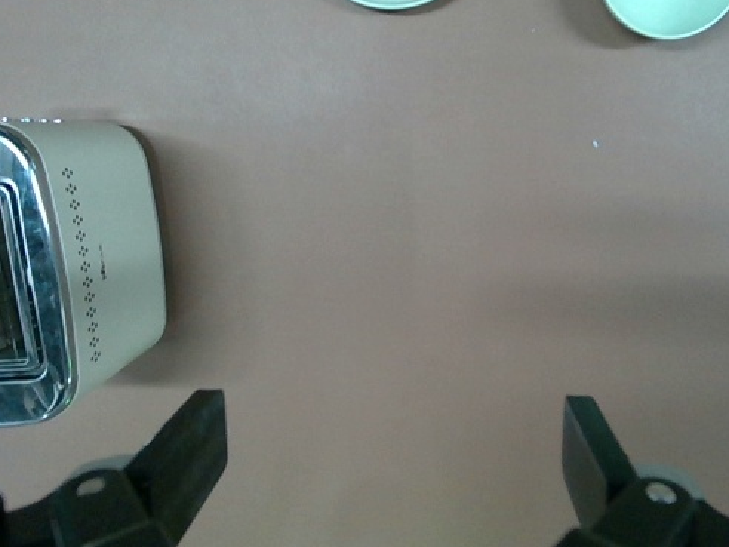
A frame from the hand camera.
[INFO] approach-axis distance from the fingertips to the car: not in view
